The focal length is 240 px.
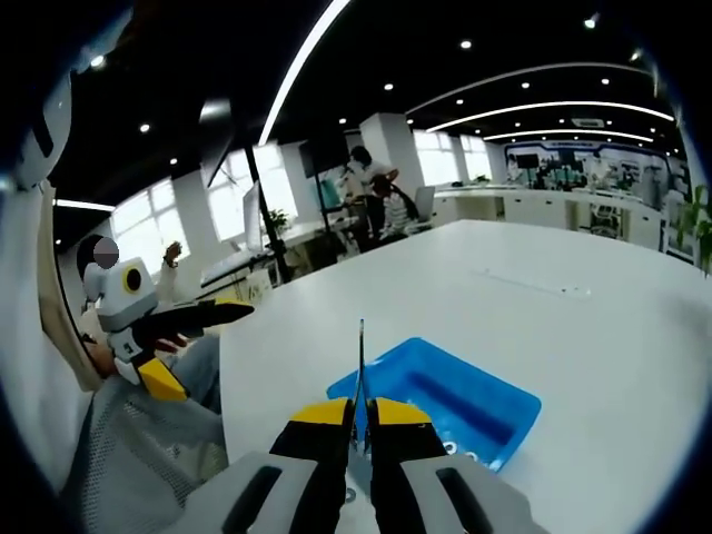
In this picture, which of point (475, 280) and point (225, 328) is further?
point (225, 328)

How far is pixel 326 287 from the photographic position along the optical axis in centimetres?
62.9

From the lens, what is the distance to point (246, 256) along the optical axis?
80.0 centimetres

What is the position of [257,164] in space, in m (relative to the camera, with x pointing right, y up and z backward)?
(-1.909, 2.273, -3.685)

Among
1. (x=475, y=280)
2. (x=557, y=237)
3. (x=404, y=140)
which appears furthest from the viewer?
(x=404, y=140)

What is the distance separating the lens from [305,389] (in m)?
0.288

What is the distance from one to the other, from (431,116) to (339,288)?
17.171ft

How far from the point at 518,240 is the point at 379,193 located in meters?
1.591

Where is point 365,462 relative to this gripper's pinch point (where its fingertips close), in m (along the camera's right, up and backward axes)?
(0.002, -0.106, -0.051)

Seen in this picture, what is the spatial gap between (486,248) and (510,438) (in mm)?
612

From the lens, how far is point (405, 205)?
6.791 feet

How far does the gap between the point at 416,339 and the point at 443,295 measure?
8.68 inches

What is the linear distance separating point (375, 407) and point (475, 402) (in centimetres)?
16.1

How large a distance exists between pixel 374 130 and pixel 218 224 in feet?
10.672

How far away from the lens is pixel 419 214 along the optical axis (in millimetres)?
2169

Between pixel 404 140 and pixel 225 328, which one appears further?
pixel 404 140

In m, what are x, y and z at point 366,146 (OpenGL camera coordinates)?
(0.142, 2.668, -3.943)

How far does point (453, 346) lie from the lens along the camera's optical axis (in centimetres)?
30.3

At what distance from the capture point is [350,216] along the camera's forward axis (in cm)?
238.8

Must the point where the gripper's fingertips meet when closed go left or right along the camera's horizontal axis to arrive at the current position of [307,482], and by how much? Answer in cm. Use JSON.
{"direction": "left", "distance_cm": 1.7}

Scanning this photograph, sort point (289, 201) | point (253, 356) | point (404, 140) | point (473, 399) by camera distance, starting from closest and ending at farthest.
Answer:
point (473, 399) → point (253, 356) → point (404, 140) → point (289, 201)

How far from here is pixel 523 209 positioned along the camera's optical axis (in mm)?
2021

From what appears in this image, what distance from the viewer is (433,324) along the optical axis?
36.5cm

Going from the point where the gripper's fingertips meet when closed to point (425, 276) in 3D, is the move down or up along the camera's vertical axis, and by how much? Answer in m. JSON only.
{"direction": "up", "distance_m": 0.082}

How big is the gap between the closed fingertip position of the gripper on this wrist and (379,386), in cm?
13.0

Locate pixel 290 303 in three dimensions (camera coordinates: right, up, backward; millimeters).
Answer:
(-175, -47, -584)

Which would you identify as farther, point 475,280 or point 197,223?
point 197,223
